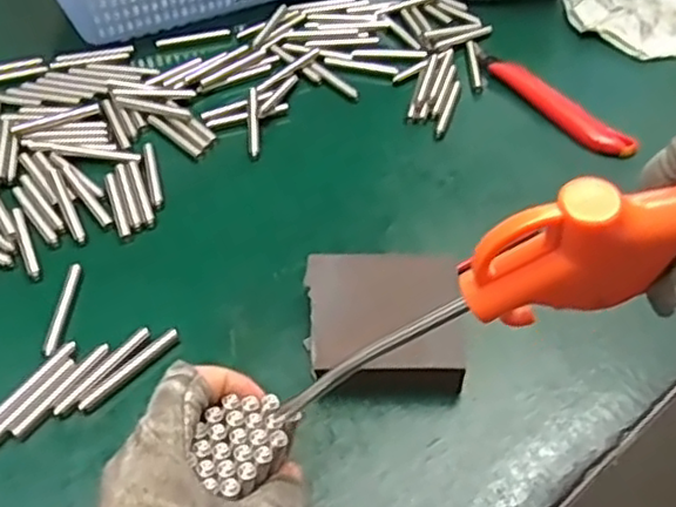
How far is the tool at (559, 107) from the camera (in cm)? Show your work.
Edge pixels: (480, 58), (631, 156)
Physical span across the line of sight ≈ 12.9 cm
Span in pixels = √((631 − 480)² + (156 − 58)²) = 180 px
Focal length ≈ 730 px
Depth = focal length × physical span / span in pixels = 730 × 12.9 / 180 = 52.3 cm
